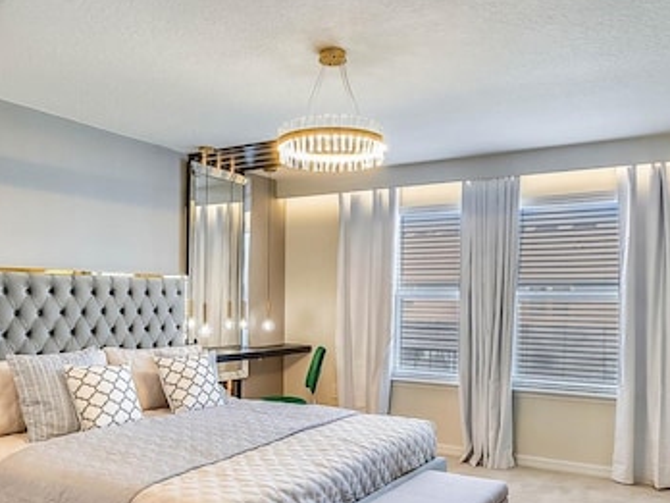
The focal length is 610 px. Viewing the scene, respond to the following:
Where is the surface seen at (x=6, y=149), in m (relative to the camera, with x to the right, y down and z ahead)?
(-2.11, -0.64, 3.98)

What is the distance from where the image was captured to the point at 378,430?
3.41m

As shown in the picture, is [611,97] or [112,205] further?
[112,205]

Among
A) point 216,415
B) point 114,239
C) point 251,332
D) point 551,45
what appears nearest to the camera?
point 551,45

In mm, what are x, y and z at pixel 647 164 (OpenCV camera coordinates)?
(2380, -642, 4817)

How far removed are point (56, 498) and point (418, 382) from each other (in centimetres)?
381

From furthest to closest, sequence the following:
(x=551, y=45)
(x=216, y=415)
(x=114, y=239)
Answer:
1. (x=114, y=239)
2. (x=216, y=415)
3. (x=551, y=45)

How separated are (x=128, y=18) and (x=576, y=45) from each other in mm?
2099

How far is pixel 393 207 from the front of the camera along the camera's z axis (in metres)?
5.84

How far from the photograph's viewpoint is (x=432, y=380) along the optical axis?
222 inches

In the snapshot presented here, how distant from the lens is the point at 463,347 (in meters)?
5.34

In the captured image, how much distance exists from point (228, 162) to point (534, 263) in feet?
9.18

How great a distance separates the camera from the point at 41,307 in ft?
13.0

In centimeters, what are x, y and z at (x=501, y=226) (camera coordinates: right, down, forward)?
(141, -20, 527)

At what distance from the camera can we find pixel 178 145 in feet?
16.8

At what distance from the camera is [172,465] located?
8.49 ft

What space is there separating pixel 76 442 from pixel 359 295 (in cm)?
341

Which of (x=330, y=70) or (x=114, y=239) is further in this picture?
(x=114, y=239)

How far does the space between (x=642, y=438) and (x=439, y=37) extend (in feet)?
11.6

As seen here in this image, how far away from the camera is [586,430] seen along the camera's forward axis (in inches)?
194

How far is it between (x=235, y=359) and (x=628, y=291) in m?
3.22

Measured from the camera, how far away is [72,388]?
331 centimetres

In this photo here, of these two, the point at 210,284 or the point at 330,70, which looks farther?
the point at 210,284
